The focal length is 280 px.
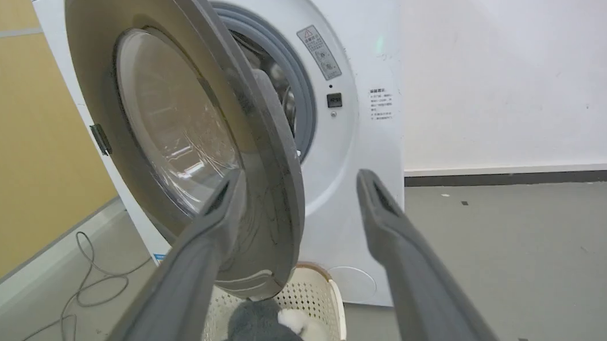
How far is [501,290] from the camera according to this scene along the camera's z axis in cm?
62.0

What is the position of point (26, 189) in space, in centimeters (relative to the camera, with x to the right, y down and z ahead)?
(-91.3, 6.6, 86.2)

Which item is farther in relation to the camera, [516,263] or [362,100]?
[516,263]

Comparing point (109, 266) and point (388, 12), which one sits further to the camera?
point (109, 266)

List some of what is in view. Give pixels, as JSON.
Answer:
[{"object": "door", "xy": [181, 130]}]

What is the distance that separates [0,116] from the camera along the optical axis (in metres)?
0.795

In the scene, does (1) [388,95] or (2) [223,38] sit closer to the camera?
(2) [223,38]

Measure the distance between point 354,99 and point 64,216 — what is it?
1.131m

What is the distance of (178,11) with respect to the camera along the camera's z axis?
20.3cm

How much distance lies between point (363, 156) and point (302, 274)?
0.291 m

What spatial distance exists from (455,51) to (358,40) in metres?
0.561

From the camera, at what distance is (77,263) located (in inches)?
37.28

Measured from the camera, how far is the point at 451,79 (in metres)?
0.809

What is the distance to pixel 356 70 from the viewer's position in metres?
0.384

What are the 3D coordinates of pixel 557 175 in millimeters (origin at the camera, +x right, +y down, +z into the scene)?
(799, 15, 870)

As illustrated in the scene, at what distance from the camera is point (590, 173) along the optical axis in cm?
84.6

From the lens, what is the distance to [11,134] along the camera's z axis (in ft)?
2.698

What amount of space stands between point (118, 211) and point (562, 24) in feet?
5.427
